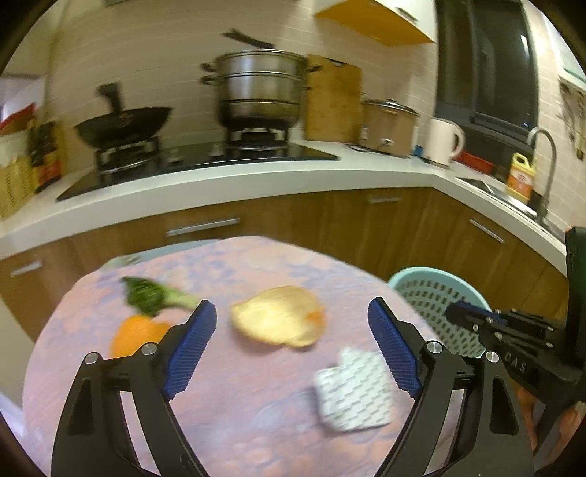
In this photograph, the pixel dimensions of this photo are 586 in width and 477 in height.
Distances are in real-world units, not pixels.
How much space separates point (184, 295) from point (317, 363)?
0.175 m

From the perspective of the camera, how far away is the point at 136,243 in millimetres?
357

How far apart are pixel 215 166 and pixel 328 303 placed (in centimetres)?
34.9

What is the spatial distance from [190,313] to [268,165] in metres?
0.333

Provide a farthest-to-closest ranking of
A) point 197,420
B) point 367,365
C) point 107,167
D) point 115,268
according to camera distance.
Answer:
point 107,167, point 115,268, point 367,365, point 197,420

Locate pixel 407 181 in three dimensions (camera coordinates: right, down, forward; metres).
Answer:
(0.349, -0.189, 0.606)

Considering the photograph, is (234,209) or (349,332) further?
(234,209)

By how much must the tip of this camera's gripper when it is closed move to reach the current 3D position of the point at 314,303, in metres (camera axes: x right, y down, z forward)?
(0.022, 0.027, 0.095)

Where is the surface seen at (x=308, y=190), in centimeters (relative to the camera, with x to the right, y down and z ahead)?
(3.4, -11.3, 47.0)

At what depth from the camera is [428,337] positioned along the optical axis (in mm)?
239

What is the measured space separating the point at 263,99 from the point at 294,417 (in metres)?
0.656

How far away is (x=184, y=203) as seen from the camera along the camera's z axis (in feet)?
1.188

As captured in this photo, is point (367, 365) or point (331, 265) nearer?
point (367, 365)

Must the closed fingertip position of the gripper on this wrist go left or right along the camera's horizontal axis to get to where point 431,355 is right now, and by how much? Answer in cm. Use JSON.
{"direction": "right", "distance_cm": 5.2}

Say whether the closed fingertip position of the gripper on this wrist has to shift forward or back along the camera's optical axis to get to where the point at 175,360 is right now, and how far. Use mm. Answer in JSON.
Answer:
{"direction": "back", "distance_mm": 62}

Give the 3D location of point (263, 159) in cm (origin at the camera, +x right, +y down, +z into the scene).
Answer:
(-6.6, -18.6, 47.4)

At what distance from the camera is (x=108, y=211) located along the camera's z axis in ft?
0.960

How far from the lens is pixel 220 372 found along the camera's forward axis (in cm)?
19.2

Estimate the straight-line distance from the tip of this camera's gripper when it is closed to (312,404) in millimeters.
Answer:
126

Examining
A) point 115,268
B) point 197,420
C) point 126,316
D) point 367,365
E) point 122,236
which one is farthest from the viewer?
point 122,236

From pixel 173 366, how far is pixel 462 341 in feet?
1.867

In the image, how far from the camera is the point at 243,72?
1.511 feet

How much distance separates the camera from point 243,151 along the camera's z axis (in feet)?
1.830

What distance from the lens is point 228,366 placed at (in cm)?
19.9

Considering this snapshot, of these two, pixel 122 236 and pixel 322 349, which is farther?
pixel 122 236

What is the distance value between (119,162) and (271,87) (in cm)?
46.5

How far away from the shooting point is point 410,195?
0.659m
